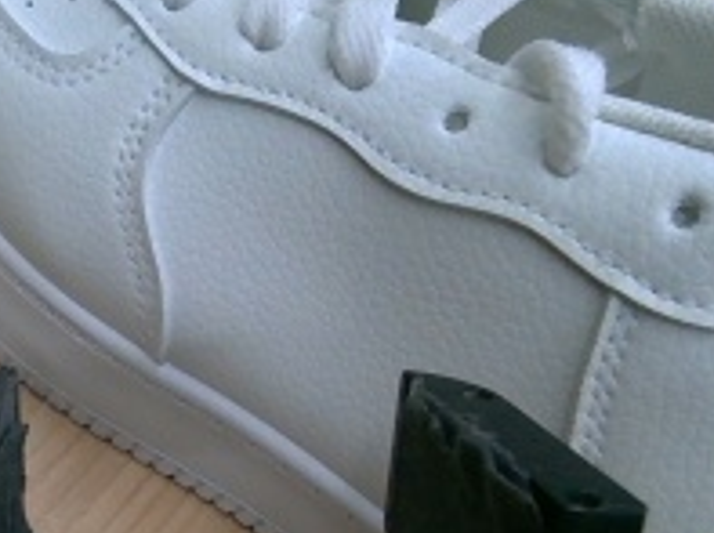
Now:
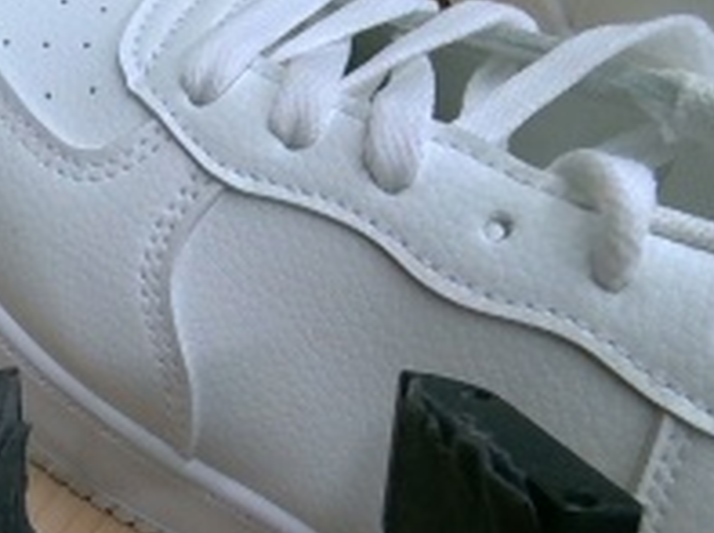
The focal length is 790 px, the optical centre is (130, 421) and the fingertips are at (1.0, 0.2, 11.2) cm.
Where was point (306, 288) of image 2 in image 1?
[273, 187]
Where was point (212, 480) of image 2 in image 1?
[183, 385]
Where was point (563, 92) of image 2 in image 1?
out of view
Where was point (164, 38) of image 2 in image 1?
out of view
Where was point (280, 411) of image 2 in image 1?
[248, 310]
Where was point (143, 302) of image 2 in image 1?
[116, 202]
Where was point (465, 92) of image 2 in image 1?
[438, 2]
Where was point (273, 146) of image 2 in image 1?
[243, 48]
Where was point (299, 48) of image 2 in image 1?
out of view
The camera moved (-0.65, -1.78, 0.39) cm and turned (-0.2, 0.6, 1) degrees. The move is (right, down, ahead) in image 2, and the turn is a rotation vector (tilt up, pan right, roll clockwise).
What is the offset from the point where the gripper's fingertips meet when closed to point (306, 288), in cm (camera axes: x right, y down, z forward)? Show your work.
In image 1: (273, 187)
Lens distortion: small
Without the rotation = (273, 187) rotated by (0.2, -0.6, -1) degrees = (260, 182)
Parallax in y = 182 - 288 = -106 px
Pixels from centre = 182 - 421 = -239 px
Depth = (focal length · move down - pixels from centre · move ahead) / parallax = (790 · (-1.78) - (-239) · 0.39) / (-106) = (-1406.2 - (-93.21)) / (-106) = -1312.99 / (-106) = 12.4 cm
Right of the camera = (x - centre x) · depth / focal length = (306 - 130) · 12.4 / 790 = 2.8 cm
Down from the camera = (y - centre y) · depth / focal length = (288 - 421) · 12.4 / 790 = -2.1 cm
Offset = (right, down, depth) - fingertips = (2.8, -2.1, 12.4) - (1.0, 0.2, 11.2) = (1.8, -2.3, 1.2) cm
Between the fingers? no
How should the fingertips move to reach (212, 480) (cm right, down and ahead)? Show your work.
In image 1: (183, 385)
Lens distortion: small
Without the rotation = (183, 385) rotated by (0.2, -0.6, -1) degrees = (174, 381)
Parallax in y = 381 - 480 = -99 px
Pixels from centre = 381 - 421 = -40 px
Depth = (focal length · move down - pixels from centre · move ahead) / parallax = (790 · (-1.78) - (-40) · 0.39) / (-99) = (-1406.2 - (-15.6)) / (-99) = -1390.6 / (-99) = 14.0 cm
Right of the camera = (x - centre x) · depth / focal length = (212 - 130) · 14.0 / 790 = 1.5 cm
Down from the camera = (y - centre y) · depth / focal length = (480 - 421) · 14.0 / 790 = 1.0 cm
Offset = (right, down, depth) - fingertips = (1.5, 1.0, 14.0) - (1.0, 0.2, 11.2) = (0.5, 0.8, 2.8) cm
Between the fingers? no
